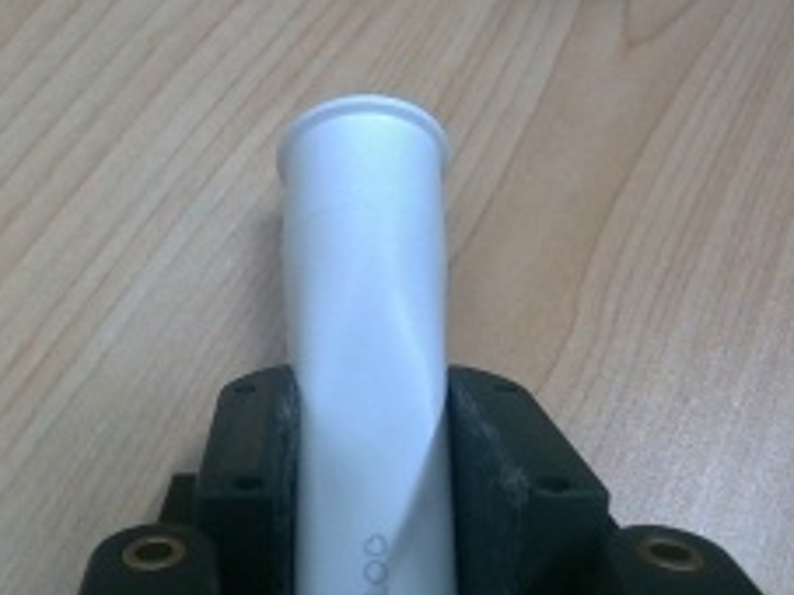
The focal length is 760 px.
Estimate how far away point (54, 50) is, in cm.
14.8
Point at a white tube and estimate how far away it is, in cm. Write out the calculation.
Position in the image: (369, 425)
Endpoints: (302, 436), (445, 435)
Size in pixels = sqrt((445 - 302)^2 + (436 - 435)^2) = 143 px
Physical size: about 1.6 cm
Distance = focal length * physical size / size in pixels = 760 * 1.6 / 143 = 8.5 cm
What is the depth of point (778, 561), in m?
0.106
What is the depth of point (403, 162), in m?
0.091
